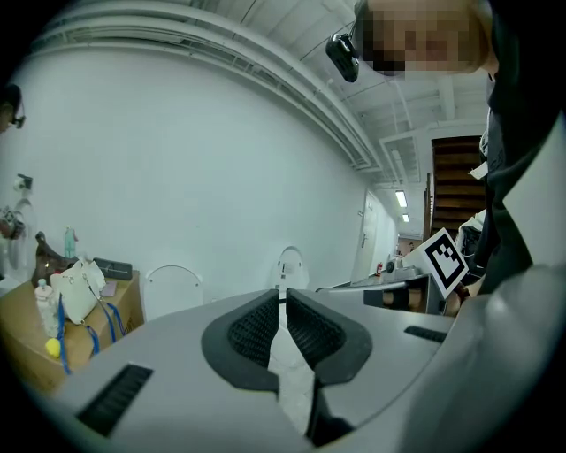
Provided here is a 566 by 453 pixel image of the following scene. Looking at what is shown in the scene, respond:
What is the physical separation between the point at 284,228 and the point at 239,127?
1.083 m

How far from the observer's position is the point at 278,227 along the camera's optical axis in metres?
1.348

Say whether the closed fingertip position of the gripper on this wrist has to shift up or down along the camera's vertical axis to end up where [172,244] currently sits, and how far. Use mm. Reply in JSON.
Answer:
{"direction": "down", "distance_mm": 91}

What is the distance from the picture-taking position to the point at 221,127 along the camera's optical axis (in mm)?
961

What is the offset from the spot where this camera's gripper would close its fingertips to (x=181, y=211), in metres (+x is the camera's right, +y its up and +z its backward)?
(-0.746, 0.157, -0.746)

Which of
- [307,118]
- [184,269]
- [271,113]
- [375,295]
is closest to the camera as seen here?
[375,295]

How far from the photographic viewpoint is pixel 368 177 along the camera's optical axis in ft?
8.698

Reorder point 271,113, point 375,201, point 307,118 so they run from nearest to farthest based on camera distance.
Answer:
point 271,113 → point 307,118 → point 375,201

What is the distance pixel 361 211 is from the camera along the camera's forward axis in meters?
2.464

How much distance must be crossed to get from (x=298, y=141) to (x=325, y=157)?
1.725 ft

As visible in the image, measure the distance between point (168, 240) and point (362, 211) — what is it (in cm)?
301.2

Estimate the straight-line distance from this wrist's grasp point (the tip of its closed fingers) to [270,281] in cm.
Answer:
133.7

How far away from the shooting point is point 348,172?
6.952ft

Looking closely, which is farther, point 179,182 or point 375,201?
point 375,201

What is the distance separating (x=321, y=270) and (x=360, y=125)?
6.813ft

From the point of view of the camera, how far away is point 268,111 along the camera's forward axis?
3.928 ft

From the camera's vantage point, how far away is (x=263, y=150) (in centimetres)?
120.7

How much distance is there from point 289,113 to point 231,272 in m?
1.875

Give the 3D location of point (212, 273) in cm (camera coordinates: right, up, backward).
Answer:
(-57.0, -40.4, -100.3)

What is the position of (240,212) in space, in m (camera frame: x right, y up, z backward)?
(-0.357, 0.106, -1.121)

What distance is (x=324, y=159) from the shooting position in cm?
173.4

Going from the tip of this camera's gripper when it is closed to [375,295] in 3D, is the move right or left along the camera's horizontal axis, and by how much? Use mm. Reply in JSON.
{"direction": "right", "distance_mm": 87}

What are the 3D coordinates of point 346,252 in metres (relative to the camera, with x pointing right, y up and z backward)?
(1.133, -0.484, -2.195)

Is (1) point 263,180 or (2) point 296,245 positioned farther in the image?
(2) point 296,245

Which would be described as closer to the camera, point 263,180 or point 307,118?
point 263,180

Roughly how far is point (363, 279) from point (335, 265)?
57.99 inches

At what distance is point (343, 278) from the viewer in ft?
7.290
